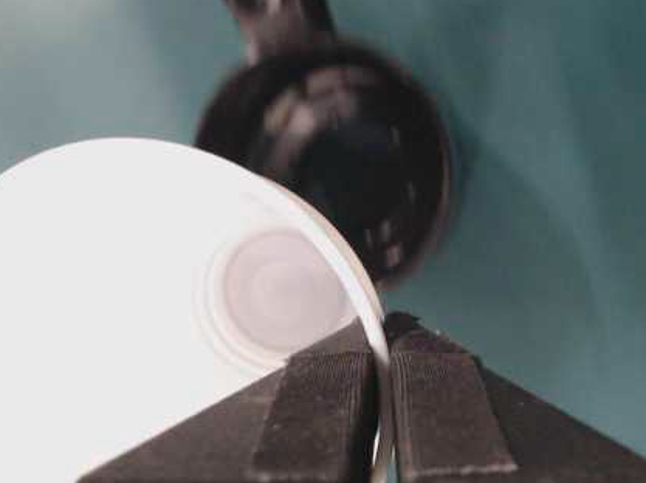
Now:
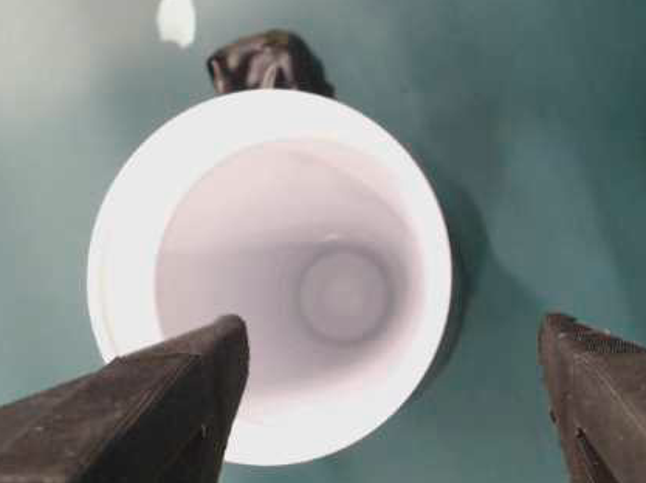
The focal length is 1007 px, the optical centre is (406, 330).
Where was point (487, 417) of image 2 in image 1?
[474, 299]
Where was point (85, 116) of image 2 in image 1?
[114, 17]
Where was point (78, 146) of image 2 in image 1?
[108, 45]
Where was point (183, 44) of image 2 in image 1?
out of view
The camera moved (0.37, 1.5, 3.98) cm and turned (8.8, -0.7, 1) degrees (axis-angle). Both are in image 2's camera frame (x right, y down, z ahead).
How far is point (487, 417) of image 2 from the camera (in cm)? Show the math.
In image 1: (474, 299)
Lens distortion: small
With the camera's turn undone = (474, 299) rotated by (-8.8, 0.7, -1) degrees = (488, 453)
Disparity in y = 453 − 417 = 36 px
Pixels from centre = 453 − 330 = 123 px
Depth = (focal length × move down − pixels from centre × move ahead) / disparity = (1007 × 1.5 − 123 × 3.98) / 36 = (1510.5 − 489.54) / 36 = 1020.96 / 36 = 28.4 cm
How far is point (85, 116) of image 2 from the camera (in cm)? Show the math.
In image 1: (114, 17)
Lens distortion: small
With the camera's turn undone = (114, 17) rotated by (-8.8, 0.7, -1) degrees = (133, 186)
Disparity in y = 186 − 116 = 70 px
Pixels from centre = 186 − 330 = -144 px
Depth = (focal length × move down − pixels from centre × move ahead) / disparity = (1007 × 1.5 − (-144) × 3.98) / 70 = (1510.5 − (-573.12)) / 70 = 2083.62 / 70 = 29.8 cm
